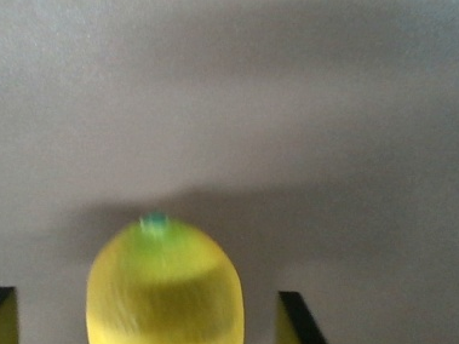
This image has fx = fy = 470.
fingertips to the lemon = 0.02 meters
